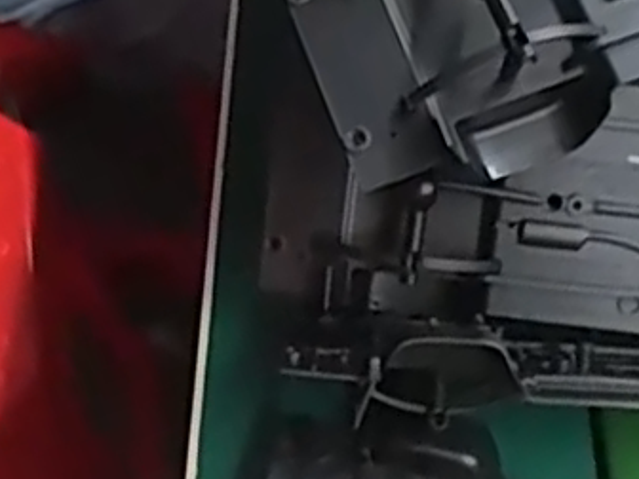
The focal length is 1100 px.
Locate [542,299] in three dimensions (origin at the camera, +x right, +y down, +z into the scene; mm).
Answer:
(64, 18, 317)

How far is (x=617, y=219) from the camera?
0.312 metres

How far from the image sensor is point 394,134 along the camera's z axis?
277 millimetres

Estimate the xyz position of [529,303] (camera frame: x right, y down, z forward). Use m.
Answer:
(0.061, 0.019, 0.317)

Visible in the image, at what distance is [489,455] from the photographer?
319 millimetres

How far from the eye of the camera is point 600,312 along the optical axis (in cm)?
31.6

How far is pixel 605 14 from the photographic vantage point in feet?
0.918

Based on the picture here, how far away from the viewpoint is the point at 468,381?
314 millimetres

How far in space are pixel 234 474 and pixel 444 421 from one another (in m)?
0.069

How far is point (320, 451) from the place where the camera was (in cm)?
32.1

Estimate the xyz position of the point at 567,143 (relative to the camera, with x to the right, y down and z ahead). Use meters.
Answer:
(0.064, -0.024, 0.288)

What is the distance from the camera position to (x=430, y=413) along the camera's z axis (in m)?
0.301

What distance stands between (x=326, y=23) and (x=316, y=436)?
0.119m

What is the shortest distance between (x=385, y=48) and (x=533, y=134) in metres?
0.044

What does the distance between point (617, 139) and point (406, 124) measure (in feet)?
0.224

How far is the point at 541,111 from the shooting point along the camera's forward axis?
289 mm
